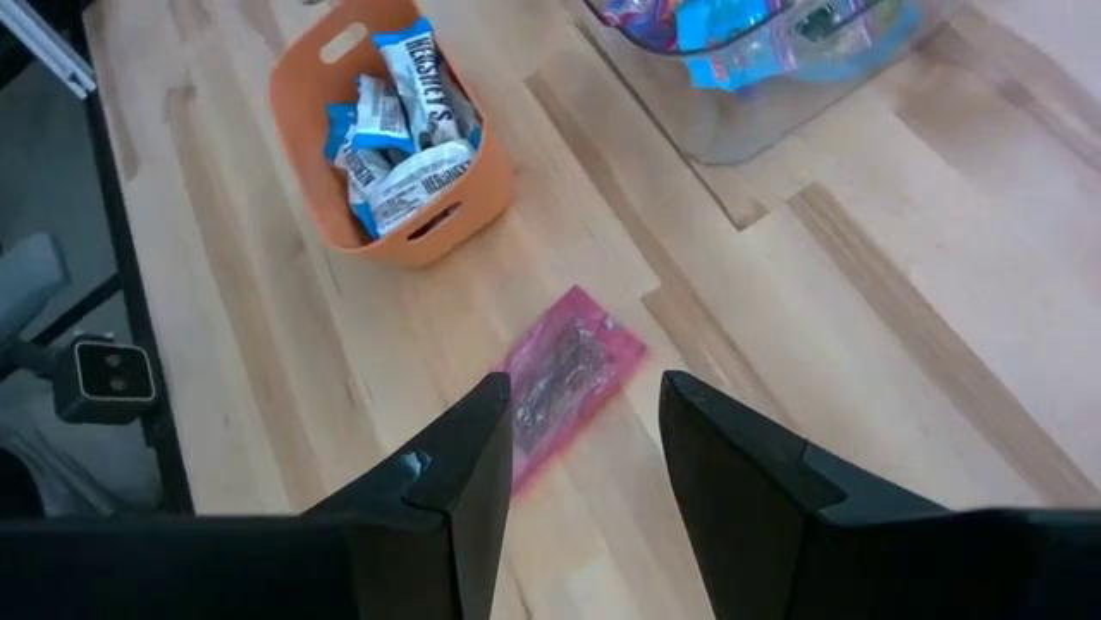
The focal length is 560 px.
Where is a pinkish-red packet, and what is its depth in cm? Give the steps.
Pixel: (572, 362)
Opposite edges: (508, 353), (584, 423)
Apparent span = sqrt((584 - 508)**2 + (423 - 353)**2) = 103 px
Actual span ~ 5.5 cm
Depth = focal length * actual span / apparent span = 560 * 5.5 / 103 = 29.9 cm
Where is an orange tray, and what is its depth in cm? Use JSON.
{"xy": [312, 83], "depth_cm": 34.3}
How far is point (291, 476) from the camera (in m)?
0.33
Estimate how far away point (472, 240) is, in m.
0.32
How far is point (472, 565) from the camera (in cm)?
6.7
